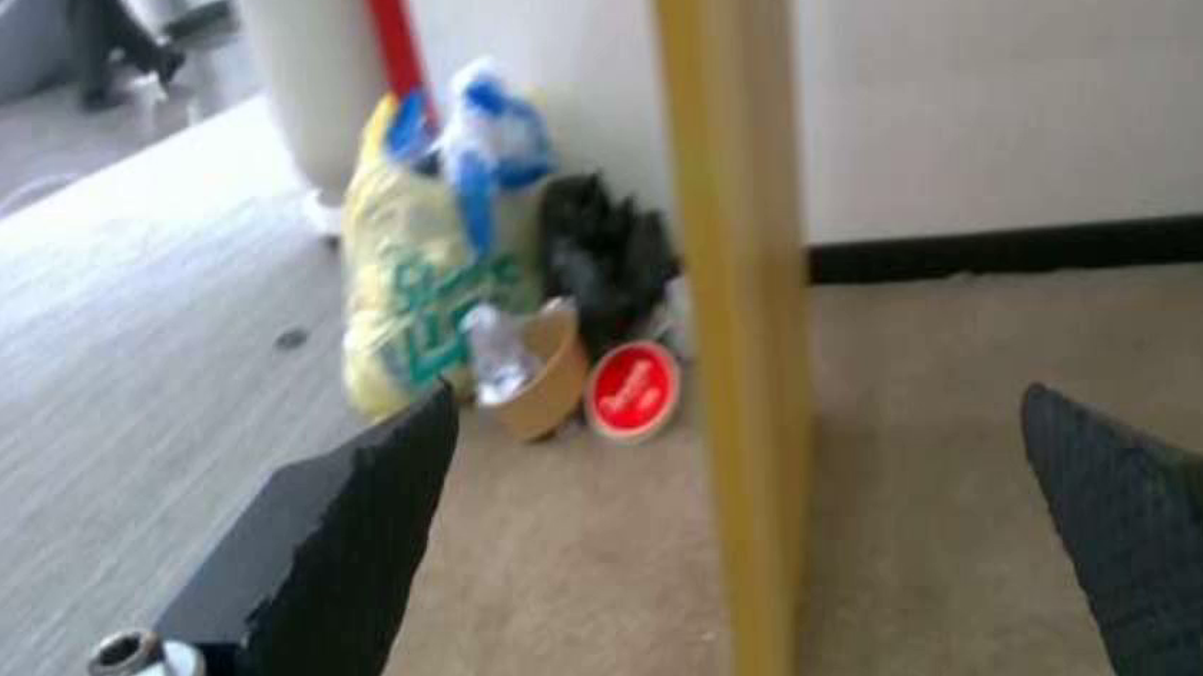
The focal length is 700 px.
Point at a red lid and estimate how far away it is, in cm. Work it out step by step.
Position in the image: (635, 383)
Opposite edges: (586, 391), (678, 391)
Span in the image = 678 - 586 = 92 px
Physical span: about 12.0 cm
Distance from the camera = focal length * physical span / span in the image = 700 * 12.0 / 92 = 91.3 cm
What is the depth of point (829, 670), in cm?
59.8
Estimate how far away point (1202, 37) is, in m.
0.825
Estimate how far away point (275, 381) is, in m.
1.164
